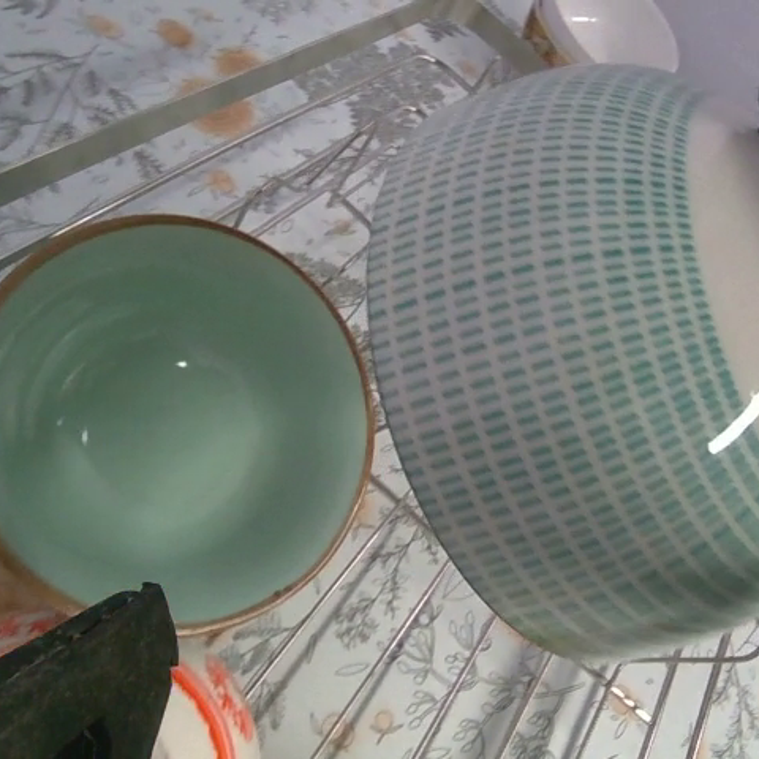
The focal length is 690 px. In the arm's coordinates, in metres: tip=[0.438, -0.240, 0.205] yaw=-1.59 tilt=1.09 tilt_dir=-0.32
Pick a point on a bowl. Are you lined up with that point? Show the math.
Bowl: pixel (163, 419)
Where the gripper would land, going straight down: (259, 724)
Gap right in the picture: about -0.046 m
Gap up in the picture: about 0.088 m
Picture right, in the arm's axes = (cos(yaw), sin(yaw)) = (cos(-1.59), sin(-1.59)) = (-0.019, -1.000)
Picture up, in the arm's axes = (-sin(yaw), cos(yaw)) = (1.000, -0.019)
Move = gap right * picture right + gap up * picture up = -0.046 * (-0.019, -1.000) + 0.088 * (1.000, -0.019) = (0.089, 0.044) m
New position = tip + move = (0.438, -0.240) + (0.089, 0.044) = (0.527, -0.196) m
Length of the move = sqrt(0.089^2 + 0.044^2) = 0.099 m
Lined up (within 0.02 m)? 0.099 >= 0.02, so no
